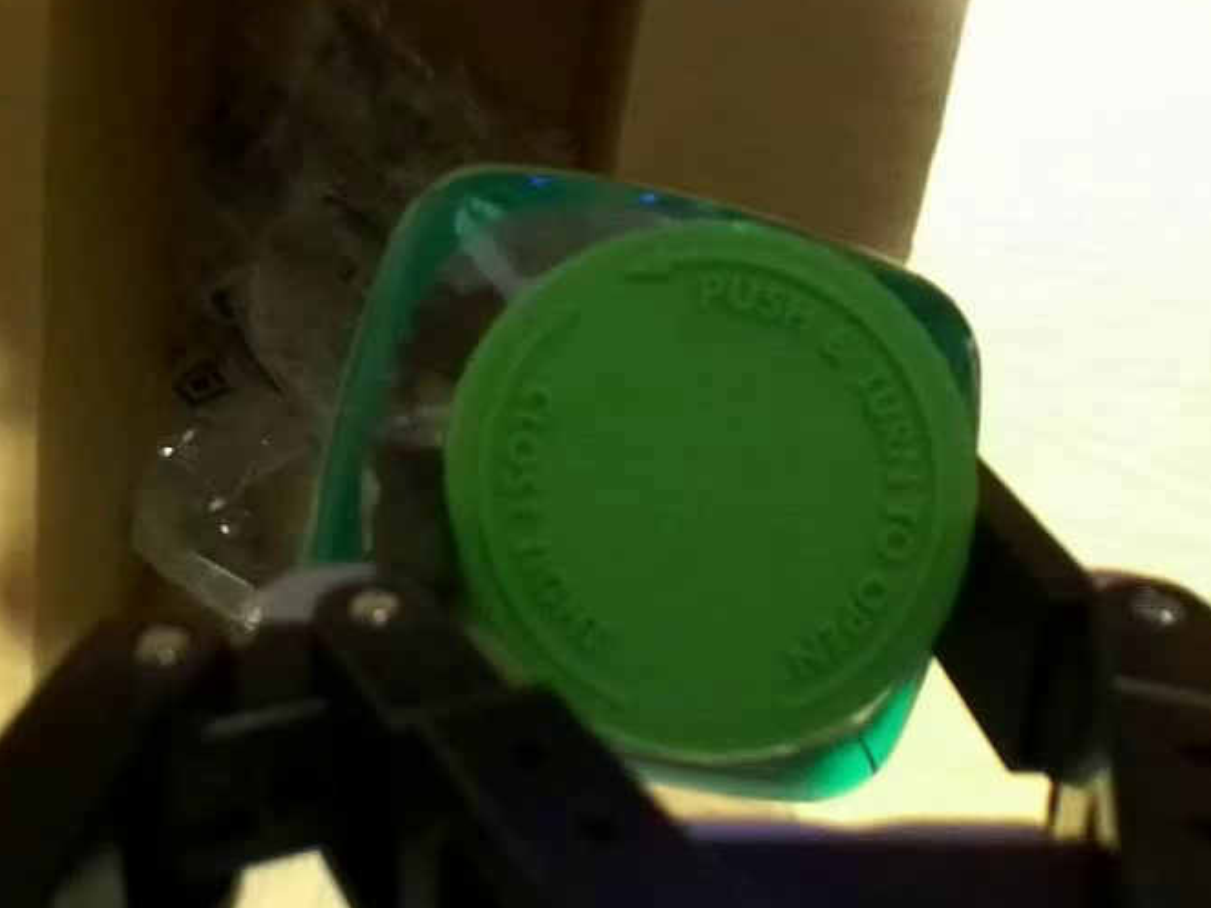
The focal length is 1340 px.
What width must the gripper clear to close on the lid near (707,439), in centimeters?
About 6 centimeters
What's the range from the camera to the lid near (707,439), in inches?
About 6 inches
